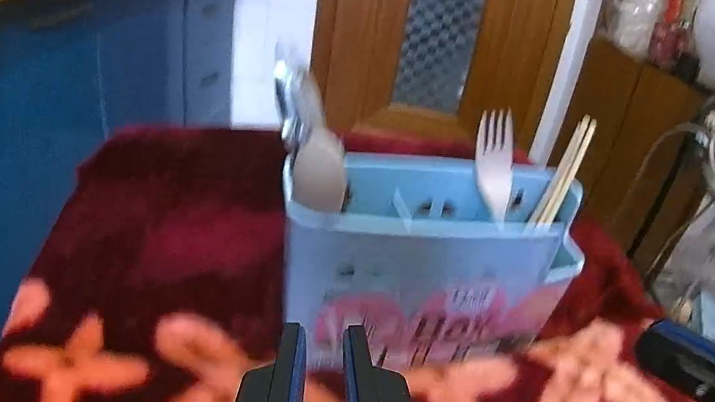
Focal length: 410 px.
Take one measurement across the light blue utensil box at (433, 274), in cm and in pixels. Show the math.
Real size ≈ 13.0 cm
Edge pixels: (433, 157), (434, 364)
Apparent size = √((434 − 433)² + (364 − 157)²) = 207 px
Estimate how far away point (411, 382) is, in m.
0.238
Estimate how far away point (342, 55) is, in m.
1.338
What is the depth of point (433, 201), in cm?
25.0
